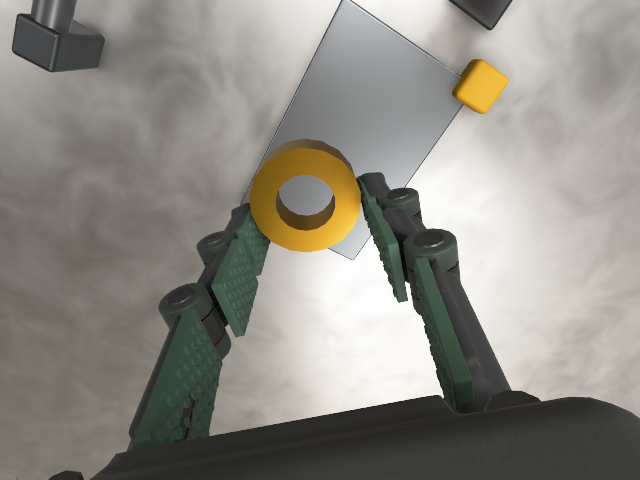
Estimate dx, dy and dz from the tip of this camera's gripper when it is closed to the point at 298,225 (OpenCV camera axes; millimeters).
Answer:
(-7, -1, 9)

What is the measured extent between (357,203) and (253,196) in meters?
0.048

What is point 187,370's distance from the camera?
0.315 feet

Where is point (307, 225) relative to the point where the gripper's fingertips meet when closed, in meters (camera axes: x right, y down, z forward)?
(-0.002, -0.001, 0.010)

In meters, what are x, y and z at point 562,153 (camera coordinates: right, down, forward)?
(0.209, -0.074, 0.312)

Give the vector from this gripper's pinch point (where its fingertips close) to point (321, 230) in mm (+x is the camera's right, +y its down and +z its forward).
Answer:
(5, 1, 5)

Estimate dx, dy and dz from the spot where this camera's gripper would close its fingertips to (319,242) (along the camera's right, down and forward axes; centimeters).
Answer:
(0.4, 0.7, 0.8)

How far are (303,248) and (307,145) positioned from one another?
50mm

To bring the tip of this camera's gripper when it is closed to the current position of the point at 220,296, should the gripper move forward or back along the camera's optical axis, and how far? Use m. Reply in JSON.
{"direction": "back", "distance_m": 0.047}

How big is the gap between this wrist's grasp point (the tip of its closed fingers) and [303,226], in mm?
9

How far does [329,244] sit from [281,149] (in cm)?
5.1

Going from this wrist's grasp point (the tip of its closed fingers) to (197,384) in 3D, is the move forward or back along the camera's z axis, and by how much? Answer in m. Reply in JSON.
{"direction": "back", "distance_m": 0.070}

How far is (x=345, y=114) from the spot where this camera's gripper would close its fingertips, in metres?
0.152

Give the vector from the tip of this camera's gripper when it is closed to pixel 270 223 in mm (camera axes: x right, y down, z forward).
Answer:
(-20, -2, 2)

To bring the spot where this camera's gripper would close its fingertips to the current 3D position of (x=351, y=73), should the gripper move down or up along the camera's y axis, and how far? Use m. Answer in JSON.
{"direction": "up", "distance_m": 0.120}

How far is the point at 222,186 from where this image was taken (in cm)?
32.2

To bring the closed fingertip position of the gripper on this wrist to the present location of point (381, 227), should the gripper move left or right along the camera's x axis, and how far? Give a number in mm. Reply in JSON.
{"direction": "right", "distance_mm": 25}

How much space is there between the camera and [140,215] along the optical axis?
333mm

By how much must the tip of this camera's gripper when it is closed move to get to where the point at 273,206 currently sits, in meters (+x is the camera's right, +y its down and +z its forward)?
(-0.018, -0.010, -0.002)

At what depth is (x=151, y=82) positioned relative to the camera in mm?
281
